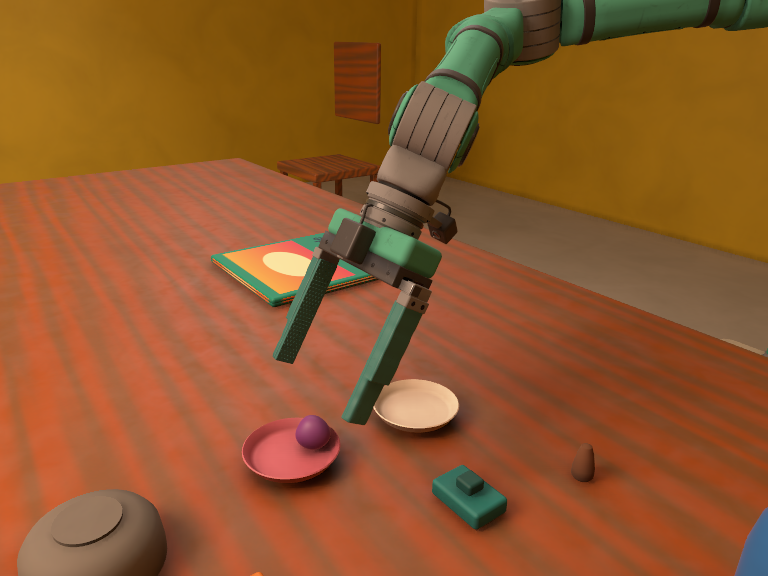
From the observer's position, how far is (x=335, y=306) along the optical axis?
98.1 cm

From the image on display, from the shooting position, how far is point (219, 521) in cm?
54.6

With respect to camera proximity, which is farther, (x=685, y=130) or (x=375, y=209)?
(x=685, y=130)

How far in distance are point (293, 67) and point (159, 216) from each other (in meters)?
3.65

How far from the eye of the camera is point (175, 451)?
0.64 m

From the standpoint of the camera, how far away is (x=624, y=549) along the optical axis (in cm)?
52.3

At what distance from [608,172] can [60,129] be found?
365.0 cm

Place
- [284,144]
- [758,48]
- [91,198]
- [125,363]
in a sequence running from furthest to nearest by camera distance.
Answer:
[284,144]
[758,48]
[91,198]
[125,363]

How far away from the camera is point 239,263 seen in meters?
1.11

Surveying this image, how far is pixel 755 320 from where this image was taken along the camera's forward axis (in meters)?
2.73

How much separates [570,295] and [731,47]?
10.191ft

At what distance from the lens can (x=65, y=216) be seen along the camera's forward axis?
1435 mm

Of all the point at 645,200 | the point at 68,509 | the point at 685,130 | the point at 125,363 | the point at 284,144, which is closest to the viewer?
the point at 68,509

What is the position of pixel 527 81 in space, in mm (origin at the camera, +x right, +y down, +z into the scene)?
(1068, -1537, 4485)

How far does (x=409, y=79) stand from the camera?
5444mm

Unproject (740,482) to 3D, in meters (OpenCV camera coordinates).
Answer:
(0.357, 0.195, 0.604)

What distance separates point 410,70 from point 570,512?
5318mm

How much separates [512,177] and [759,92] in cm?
184.9

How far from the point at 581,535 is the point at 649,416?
22.9cm

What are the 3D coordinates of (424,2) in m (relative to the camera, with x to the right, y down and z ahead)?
(0.347, -2.447, 5.163)

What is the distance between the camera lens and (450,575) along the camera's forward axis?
0.49 metres

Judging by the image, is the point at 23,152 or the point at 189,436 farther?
the point at 23,152

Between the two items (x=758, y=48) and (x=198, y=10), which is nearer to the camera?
(x=758, y=48)
